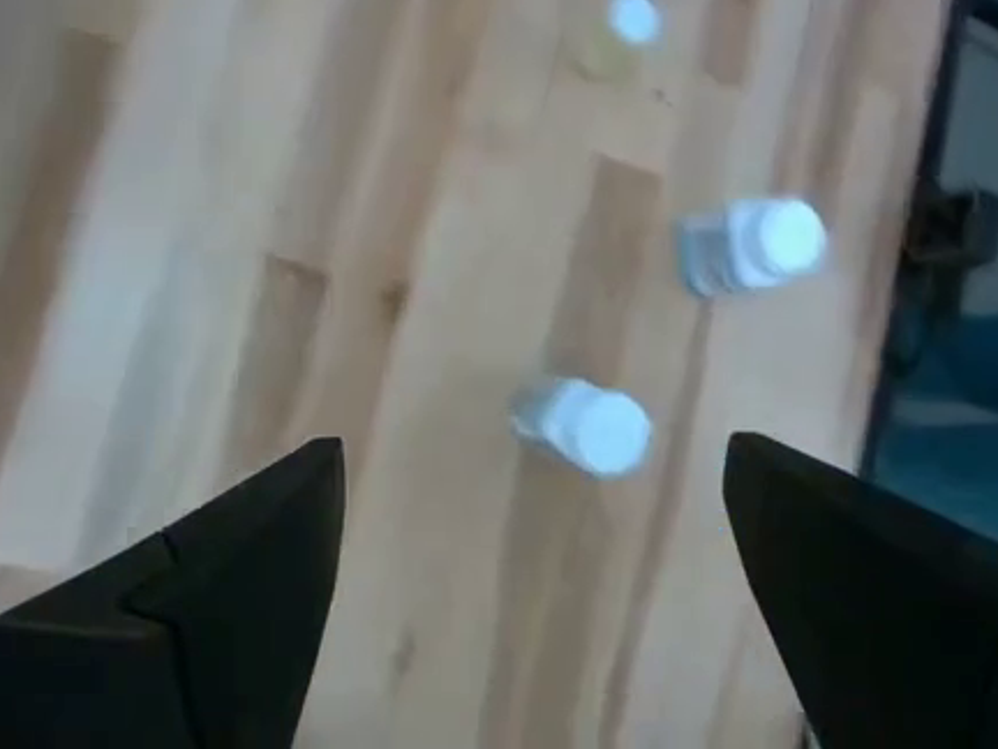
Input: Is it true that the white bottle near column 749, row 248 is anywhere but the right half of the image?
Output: no
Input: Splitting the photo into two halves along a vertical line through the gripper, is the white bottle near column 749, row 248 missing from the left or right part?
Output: left
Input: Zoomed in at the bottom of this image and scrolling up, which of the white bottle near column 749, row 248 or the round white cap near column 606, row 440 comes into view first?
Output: the round white cap
